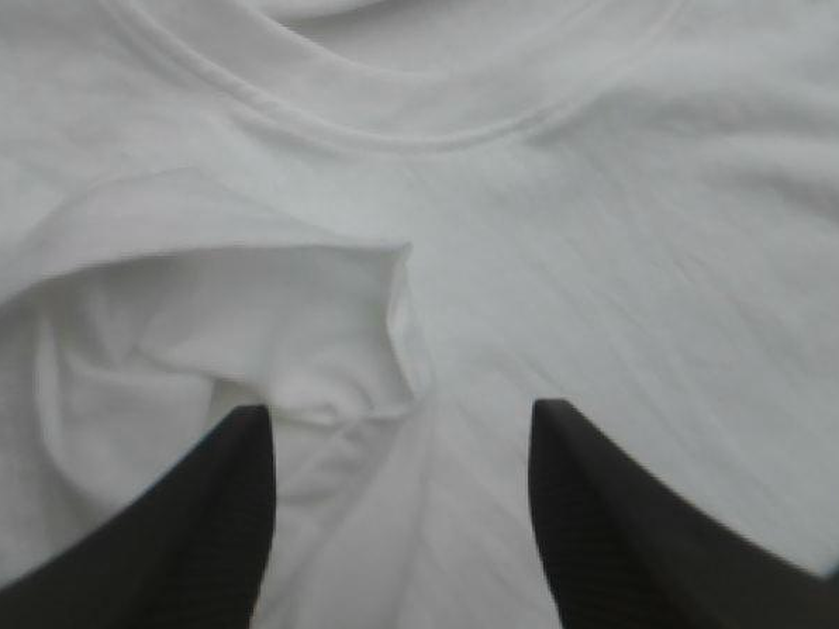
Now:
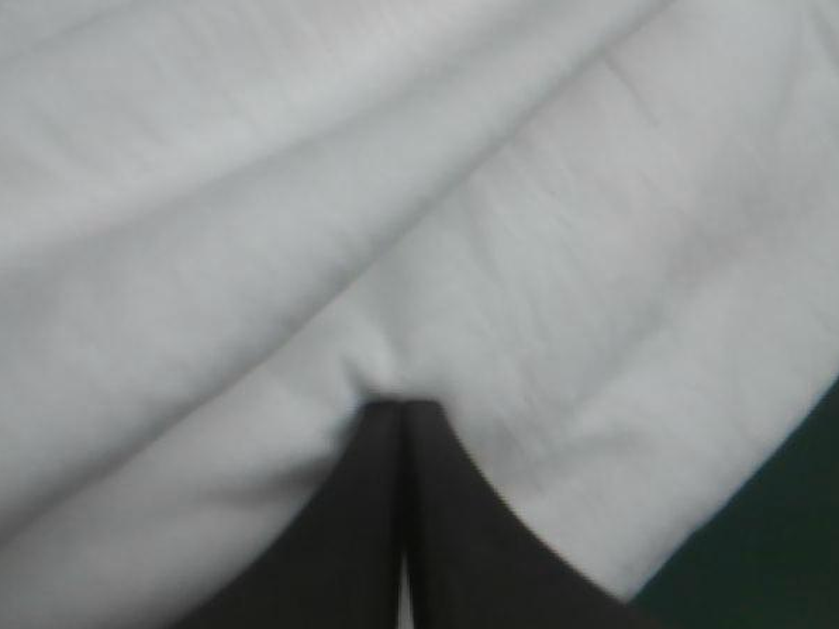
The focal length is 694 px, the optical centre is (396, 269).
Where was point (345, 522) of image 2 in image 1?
on the gripper
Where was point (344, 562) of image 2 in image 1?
on the gripper
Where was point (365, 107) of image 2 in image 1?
out of view
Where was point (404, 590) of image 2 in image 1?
on the gripper
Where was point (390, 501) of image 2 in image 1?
on the gripper
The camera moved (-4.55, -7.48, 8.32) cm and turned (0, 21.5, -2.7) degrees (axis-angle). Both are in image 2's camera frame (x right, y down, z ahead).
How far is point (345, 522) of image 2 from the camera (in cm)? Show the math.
In image 1: it moves with the camera, so can't triangulate
Depth by eye ≈ 8.0 cm
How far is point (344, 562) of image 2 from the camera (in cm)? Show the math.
In image 1: it moves with the camera, so can't triangulate
Depth by eye ≈ 7.2 cm
